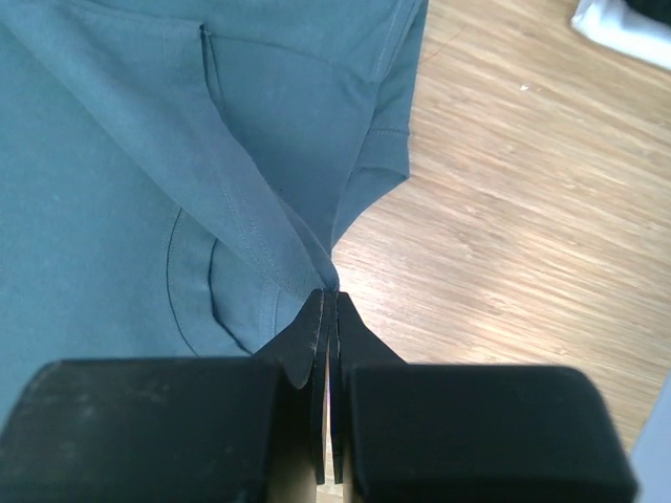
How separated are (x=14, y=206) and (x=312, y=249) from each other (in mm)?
188

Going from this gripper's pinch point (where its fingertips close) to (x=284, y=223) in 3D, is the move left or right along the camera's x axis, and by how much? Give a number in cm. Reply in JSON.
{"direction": "left", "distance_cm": 2.2}

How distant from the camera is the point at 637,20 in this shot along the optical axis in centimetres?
23.2

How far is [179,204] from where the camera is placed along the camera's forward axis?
23.3cm

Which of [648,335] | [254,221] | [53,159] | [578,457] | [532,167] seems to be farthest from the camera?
[648,335]

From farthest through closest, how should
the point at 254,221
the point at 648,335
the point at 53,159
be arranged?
the point at 648,335, the point at 53,159, the point at 254,221

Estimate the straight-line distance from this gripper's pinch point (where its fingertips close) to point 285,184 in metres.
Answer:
0.118

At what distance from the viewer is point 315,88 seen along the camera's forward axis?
241 millimetres

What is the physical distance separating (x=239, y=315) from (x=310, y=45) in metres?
0.168

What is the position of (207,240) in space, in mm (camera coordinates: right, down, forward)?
(-79, -6, 250)

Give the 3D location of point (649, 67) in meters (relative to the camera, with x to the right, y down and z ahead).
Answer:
(0.202, -0.118, 0.262)

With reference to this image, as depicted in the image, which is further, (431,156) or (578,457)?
(431,156)

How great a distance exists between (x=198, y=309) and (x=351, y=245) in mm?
104

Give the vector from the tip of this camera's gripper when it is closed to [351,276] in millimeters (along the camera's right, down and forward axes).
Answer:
(12, -2, 114)

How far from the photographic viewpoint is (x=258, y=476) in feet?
0.107

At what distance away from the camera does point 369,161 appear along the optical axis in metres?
0.248

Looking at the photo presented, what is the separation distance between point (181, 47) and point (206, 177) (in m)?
0.078

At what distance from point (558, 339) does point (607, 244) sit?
0.073 metres

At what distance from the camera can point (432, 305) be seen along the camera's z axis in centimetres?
27.1

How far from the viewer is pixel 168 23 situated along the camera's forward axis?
0.744 ft

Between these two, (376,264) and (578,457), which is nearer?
(578,457)

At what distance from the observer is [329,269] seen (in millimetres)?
178

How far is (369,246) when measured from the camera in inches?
10.30

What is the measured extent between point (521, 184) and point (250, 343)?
0.666ft

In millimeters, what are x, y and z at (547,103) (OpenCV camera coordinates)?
(134, -94, 259)

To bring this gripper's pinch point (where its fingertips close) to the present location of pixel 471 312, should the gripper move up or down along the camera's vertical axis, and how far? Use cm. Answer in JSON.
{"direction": "down", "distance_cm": 2.3}

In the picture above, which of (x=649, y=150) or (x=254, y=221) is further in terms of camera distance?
(x=649, y=150)
